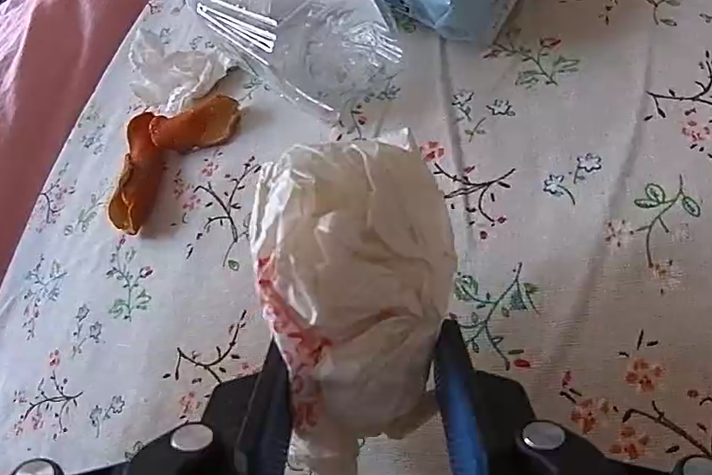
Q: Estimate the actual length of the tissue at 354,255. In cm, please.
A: 6.8 cm
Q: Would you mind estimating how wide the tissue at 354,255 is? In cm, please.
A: 4.1 cm
